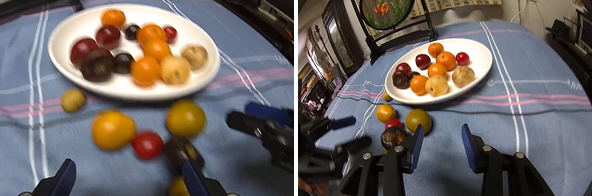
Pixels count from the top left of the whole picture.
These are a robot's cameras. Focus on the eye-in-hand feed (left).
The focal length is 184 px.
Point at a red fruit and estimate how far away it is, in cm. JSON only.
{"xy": [147, 145], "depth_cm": 16.1}
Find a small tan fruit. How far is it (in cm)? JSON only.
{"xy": [73, 100], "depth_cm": 19.2}
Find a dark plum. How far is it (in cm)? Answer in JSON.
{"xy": [181, 153], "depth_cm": 13.9}
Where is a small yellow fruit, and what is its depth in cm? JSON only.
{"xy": [178, 192], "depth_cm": 13.7}
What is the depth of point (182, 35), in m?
0.30
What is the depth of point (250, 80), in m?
0.25
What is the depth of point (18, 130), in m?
0.18
